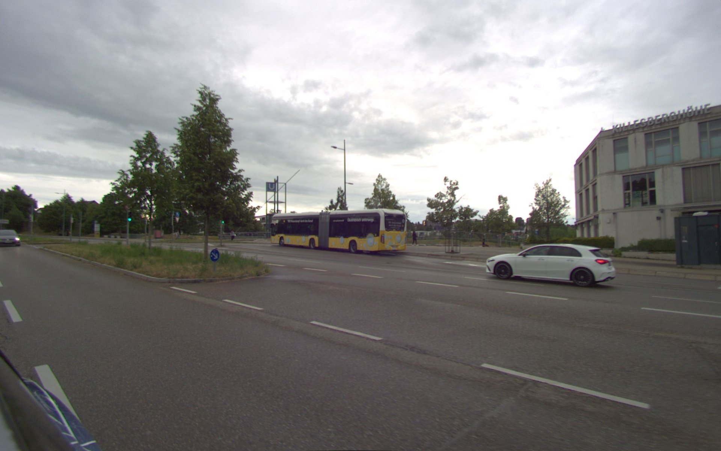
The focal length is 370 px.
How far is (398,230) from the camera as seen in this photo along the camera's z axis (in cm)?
2757

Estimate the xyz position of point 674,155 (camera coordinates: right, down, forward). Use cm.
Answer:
(3118, -653, 3651)

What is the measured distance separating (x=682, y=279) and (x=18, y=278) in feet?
81.3

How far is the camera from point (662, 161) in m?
37.2

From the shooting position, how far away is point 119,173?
20478mm

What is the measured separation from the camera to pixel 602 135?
41.3 meters

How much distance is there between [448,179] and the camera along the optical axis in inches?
1121

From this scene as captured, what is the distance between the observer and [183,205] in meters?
15.0

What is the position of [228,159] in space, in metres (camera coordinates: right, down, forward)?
(-4.96, -2.48, 14.73)

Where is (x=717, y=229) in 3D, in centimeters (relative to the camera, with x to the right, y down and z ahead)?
(1849, 26, 1912)

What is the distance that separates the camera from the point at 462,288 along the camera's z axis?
35.7 feet

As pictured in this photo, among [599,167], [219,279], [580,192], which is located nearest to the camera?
[219,279]

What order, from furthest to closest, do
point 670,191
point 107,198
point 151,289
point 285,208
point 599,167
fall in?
point 107,198
point 285,208
point 599,167
point 670,191
point 151,289

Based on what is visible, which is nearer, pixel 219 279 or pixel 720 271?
pixel 219 279

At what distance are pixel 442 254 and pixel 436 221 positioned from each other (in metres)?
2.63

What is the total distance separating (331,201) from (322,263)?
33680 mm

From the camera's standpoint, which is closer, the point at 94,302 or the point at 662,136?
the point at 94,302

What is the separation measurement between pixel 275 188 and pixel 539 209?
48821mm

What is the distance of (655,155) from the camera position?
37.6 metres

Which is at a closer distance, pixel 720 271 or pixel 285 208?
pixel 720 271

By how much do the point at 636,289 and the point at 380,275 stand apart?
8.55 m

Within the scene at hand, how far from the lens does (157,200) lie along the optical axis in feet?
67.4

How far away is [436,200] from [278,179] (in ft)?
149
